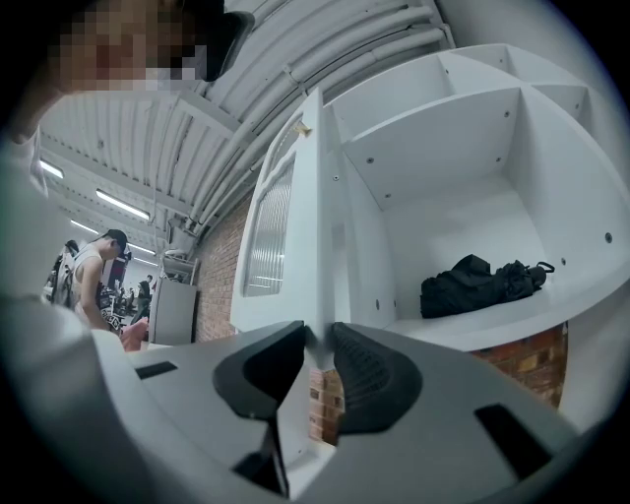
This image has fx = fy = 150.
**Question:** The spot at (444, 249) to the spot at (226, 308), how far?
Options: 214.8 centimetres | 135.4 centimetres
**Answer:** 135.4 centimetres

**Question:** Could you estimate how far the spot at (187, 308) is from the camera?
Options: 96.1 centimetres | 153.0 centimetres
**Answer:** 153.0 centimetres

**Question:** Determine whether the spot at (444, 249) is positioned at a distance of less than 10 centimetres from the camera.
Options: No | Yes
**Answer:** No

